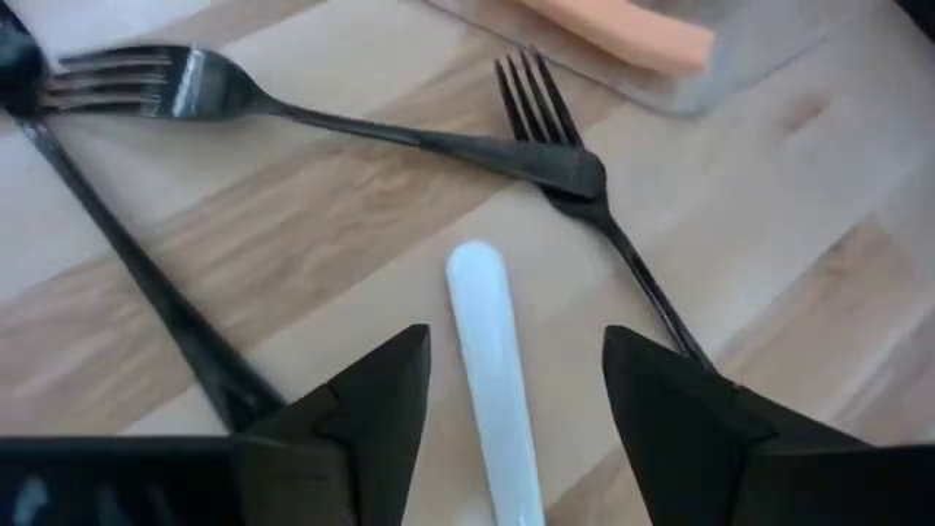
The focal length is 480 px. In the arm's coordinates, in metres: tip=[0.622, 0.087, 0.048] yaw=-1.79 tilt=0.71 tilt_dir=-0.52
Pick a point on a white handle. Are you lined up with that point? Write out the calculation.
White handle: at (491, 371)
Spot straight below the gripper: (478, 362)
Offset right in the image ≈ 0.004 m
Offset up in the image ≈ -0.003 m
Image right, in the arm's axes = (cos(yaw), sin(yaw)) = (cos(-1.79), sin(-1.79)) = (-0.217, -0.976)
Image up, in the arm's axes = (-sin(yaw), cos(yaw)) = (0.976, -0.217)
Move = offset right × image right + offset up × image up = 0.004 × (-0.217, -0.976) + (-0.003) × (0.976, -0.217) = (-0.004, -0.003) m
Target = tip + move = (0.622, 0.087) + (-0.004, -0.003) = (0.618, 0.084) m
Distance to move = √((-0.004)² + (-0.003)²) = 0.005 m
Lined up (within 0.02 m)? 0.005 < 0.02, so yes
